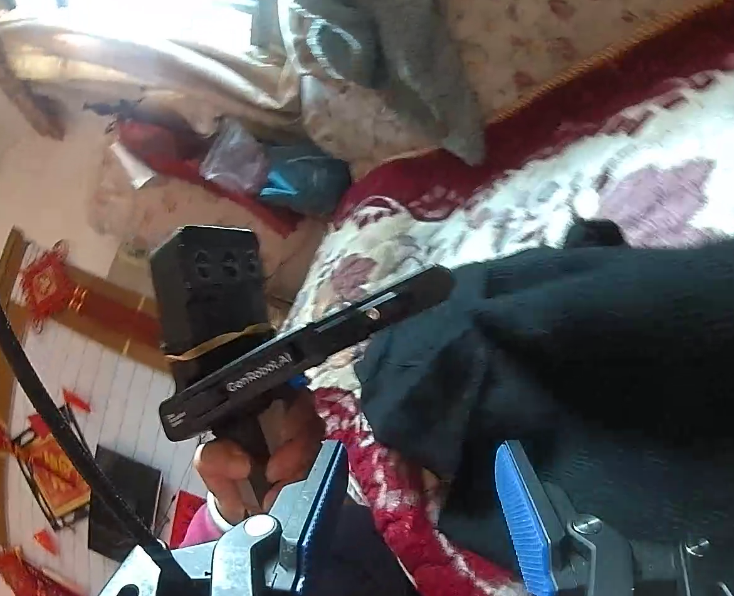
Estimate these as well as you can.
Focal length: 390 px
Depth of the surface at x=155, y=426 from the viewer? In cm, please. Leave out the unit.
187.9
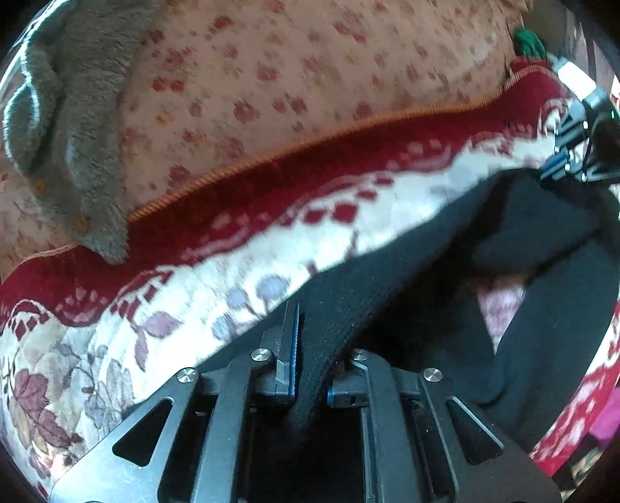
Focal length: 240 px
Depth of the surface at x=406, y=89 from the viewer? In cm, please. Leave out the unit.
27.8
